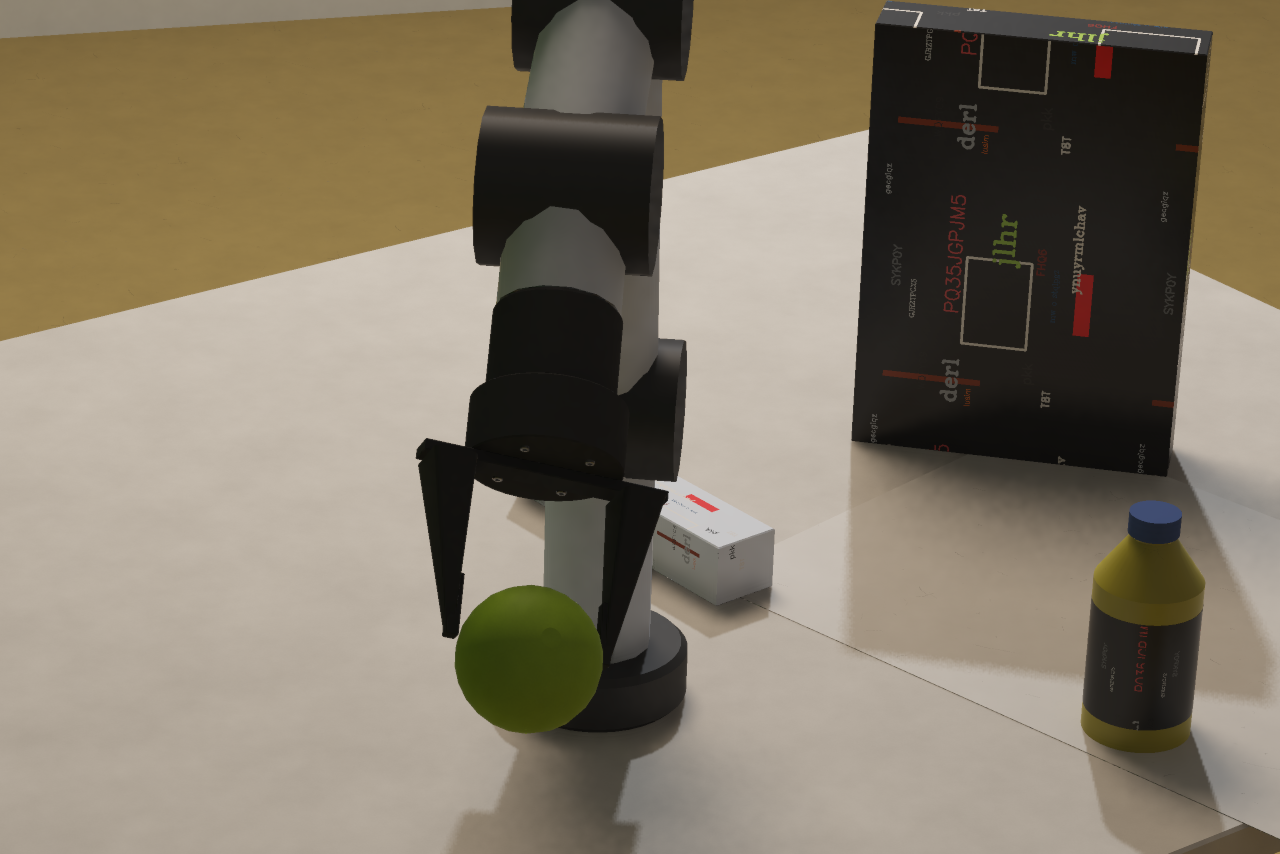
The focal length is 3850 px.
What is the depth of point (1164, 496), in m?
2.544
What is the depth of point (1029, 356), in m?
2.556
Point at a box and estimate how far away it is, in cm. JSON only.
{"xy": [1028, 235], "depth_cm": 252.1}
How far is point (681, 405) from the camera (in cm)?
220.7
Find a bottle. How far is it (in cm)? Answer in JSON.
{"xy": [1143, 637], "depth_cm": 220.0}
